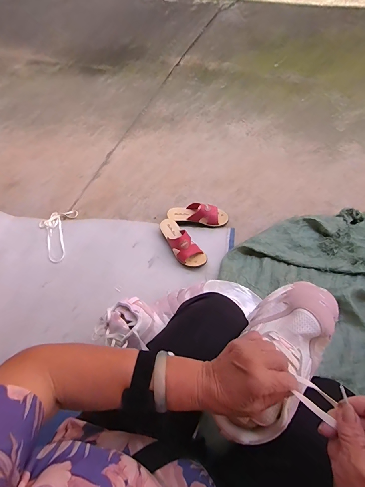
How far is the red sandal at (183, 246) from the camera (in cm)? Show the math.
Endpoints: (161, 221), (200, 267)
Physical span: about 21.5 cm
Span in pixels = sqrt((200 - 161)^2 + (267 - 221)^2) = 60 px
Focal length: about 300 px
Distance from the camera = focal length * physical span / span in pixels = 300 * 21.5 / 60 = 107.5 cm
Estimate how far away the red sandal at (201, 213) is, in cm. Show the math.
Endpoints: (167, 211), (228, 220)
Physical span: about 23.6 cm
Span in pixels = sqrt((228 - 167)^2 + (220 - 211)^2) = 62 px
Distance from the camera = focal length * physical span / span in pixels = 300 * 23.6 / 62 = 114.2 cm
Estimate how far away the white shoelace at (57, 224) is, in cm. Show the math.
Endpoints: (71, 210), (54, 263)
Physical span: about 22.0 cm
Span in pixels = sqrt((71 - 54)^2 + (263 - 210)^2) = 56 px
Distance from the camera = focal length * physical span / span in pixels = 300 * 22.0 / 56 = 117.9 cm
